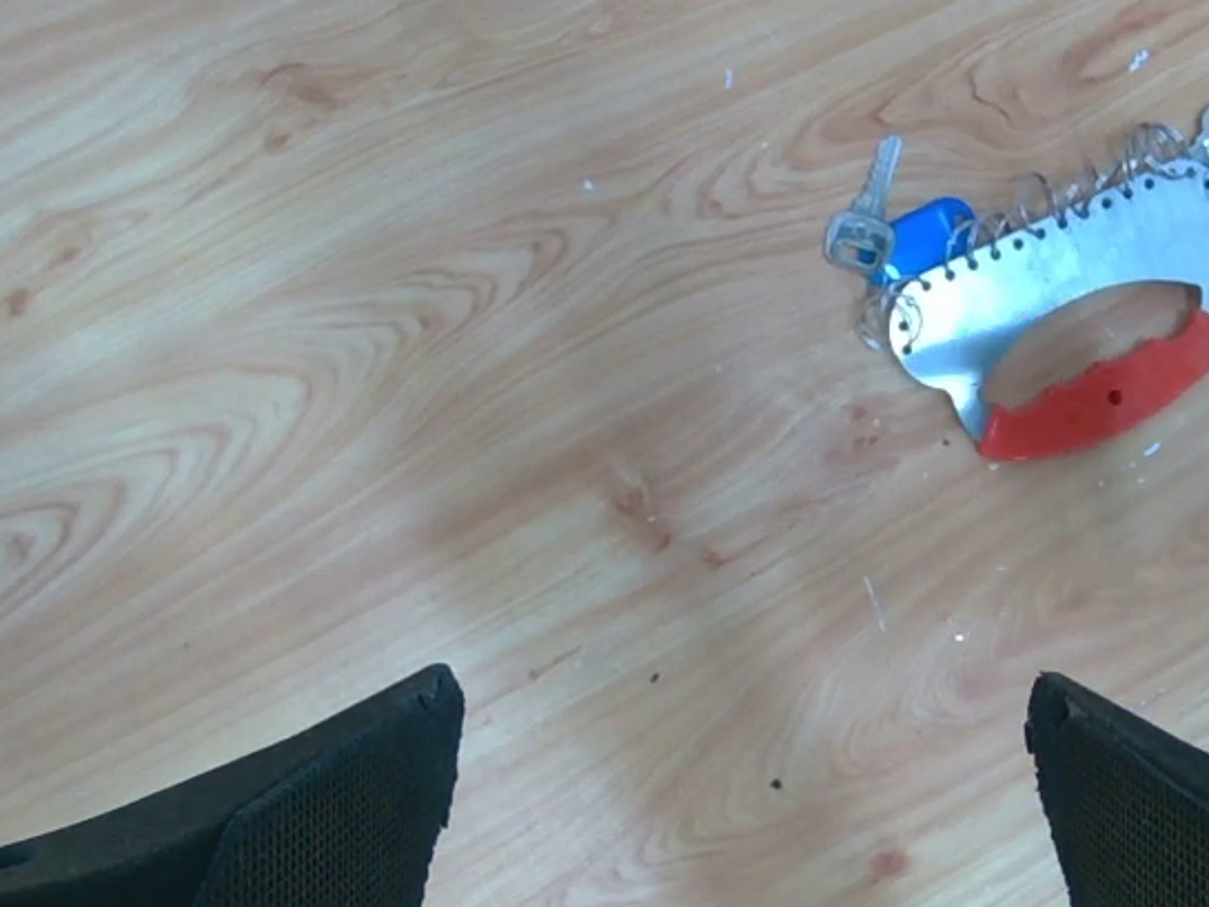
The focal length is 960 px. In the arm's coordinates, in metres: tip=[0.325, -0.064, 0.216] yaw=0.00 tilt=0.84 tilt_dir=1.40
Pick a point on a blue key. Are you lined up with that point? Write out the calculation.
Blue key: pixel (923, 227)
Where the gripper would land if lowered straight down: (637, 564)
Offset right in the image: about 0.104 m
Offset up in the image: about 0.127 m
Image right, in the arm's axes = (cos(yaw), sin(yaw)) = (cos(0.00), sin(0.00)) = (1.000, 0.000)
Image up, in the arm's axes = (-sin(yaw), cos(yaw)) = (0.000, 1.000)
Move = offset right * image right + offset up * image up = 0.104 * (1.000, 0.000) + 0.127 * (0.000, 1.000) = (0.104, 0.127) m
Goal = tip + move = (0.325, -0.064) + (0.104, 0.127) = (0.429, 0.063) m
Length of the move = sqrt(0.104^2 + 0.127^2) = 0.164 m
Lined up (within 0.02 m)? 0.164 >= 0.02, so no
